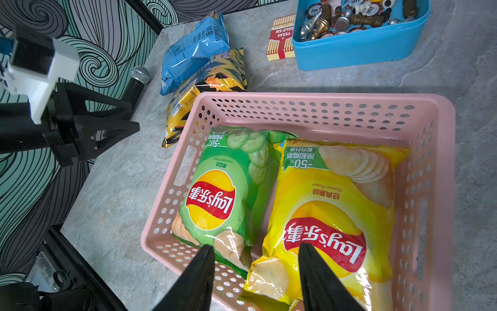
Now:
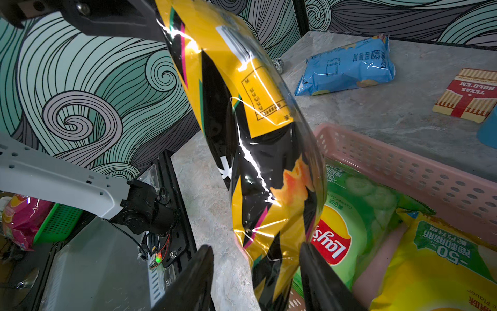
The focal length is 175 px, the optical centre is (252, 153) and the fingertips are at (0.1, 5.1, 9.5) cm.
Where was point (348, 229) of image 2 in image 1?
[232, 181]
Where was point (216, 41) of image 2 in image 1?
out of view
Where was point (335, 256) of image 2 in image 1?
[226, 211]
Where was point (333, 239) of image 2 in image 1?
[222, 196]
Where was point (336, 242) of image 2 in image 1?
[225, 198]
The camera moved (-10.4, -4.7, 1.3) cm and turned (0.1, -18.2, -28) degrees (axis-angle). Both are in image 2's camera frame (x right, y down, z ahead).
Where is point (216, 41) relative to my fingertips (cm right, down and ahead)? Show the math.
Match in image 1: out of view, so can't triangulate
Depth ≈ 9.8 cm
Right of the camera ≈ -2.0 cm
Down from the camera ≈ -5.9 cm
From the fingertips = (right, down, depth) - fingertips = (-2.0, -5.9, 9.8) - (0.1, 5.1, 9.5) = (-2.1, -11.0, 0.3) cm
If I closed now, would that point be between the fingertips? no
